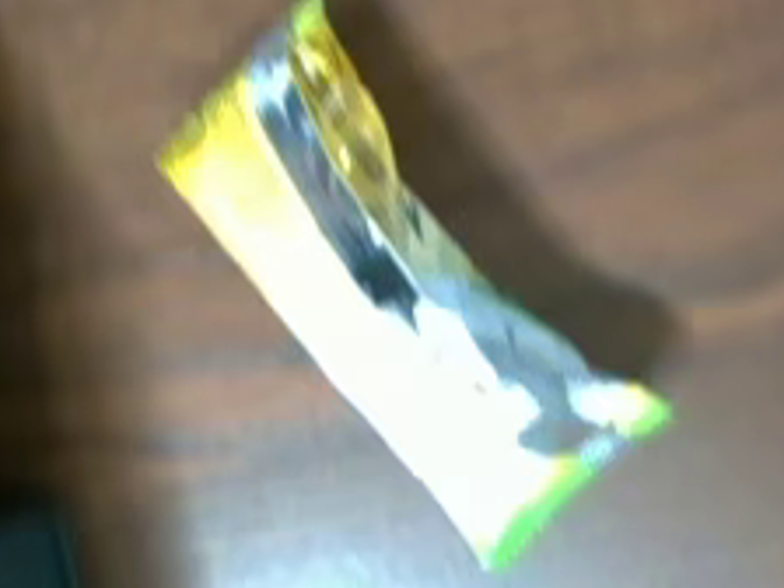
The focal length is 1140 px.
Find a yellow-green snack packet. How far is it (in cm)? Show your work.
Pixel: (477, 390)
Endpoints: (228, 77), (578, 487)
Span in the image = sqrt((578 - 228)^2 + (487 - 77)^2) = 539 px
True span ≈ 11.2 cm
Depth = focal length * true span / span in the image = 1140 * 11.2 / 539 = 23.7 cm
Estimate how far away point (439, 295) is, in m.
0.223
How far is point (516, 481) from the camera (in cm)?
23.0
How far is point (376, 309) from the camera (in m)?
0.227
